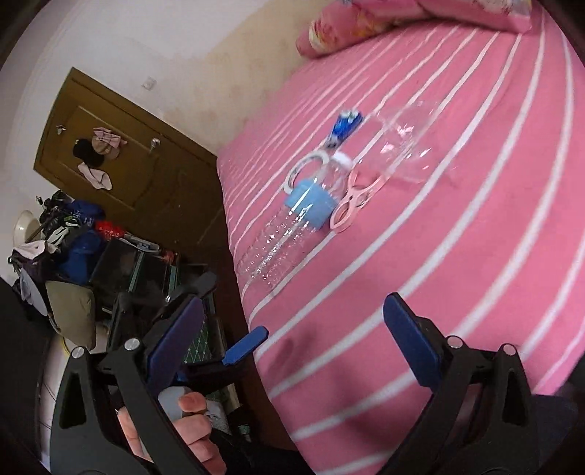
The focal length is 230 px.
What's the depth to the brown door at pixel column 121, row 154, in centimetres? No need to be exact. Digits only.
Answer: 121
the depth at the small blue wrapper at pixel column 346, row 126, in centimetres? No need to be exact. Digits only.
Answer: 39
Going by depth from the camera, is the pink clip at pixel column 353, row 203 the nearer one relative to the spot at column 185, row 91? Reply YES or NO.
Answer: YES
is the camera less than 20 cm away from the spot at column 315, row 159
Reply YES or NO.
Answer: NO
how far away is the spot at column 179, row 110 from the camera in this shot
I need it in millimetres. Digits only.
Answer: 1263
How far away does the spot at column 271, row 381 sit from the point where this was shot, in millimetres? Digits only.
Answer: 261
